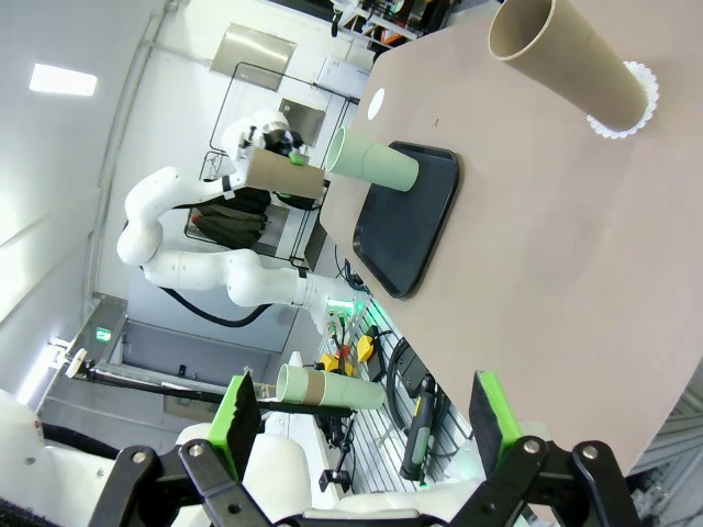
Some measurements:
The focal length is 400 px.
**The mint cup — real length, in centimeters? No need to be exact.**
17

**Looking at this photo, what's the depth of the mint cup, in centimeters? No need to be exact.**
67

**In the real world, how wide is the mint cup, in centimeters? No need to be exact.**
7

